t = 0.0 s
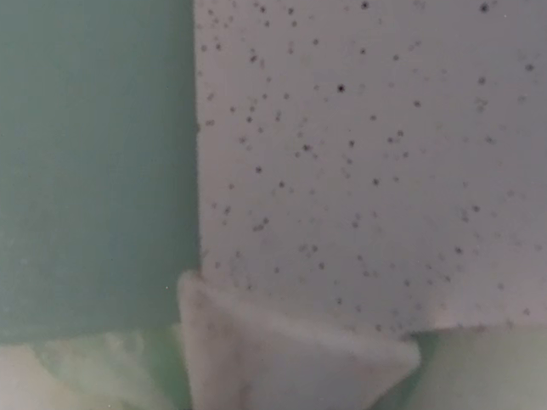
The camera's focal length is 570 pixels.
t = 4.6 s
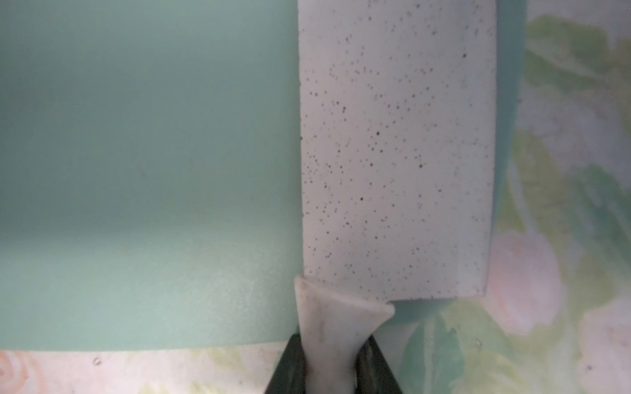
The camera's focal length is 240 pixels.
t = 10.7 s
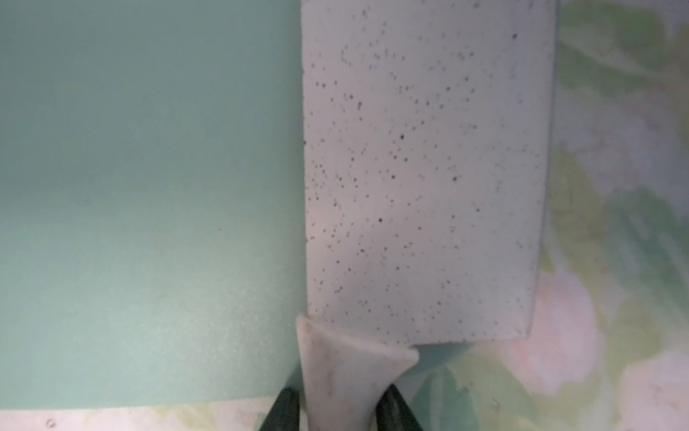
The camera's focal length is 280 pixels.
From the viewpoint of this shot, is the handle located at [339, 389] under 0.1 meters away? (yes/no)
Yes.
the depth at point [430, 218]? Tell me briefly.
Roughly 0.086 meters.
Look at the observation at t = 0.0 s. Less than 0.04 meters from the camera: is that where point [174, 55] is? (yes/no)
No.
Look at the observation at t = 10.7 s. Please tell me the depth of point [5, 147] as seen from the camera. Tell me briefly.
Somewhere near 0.086 meters.
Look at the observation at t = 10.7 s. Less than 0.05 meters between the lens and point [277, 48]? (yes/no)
No.
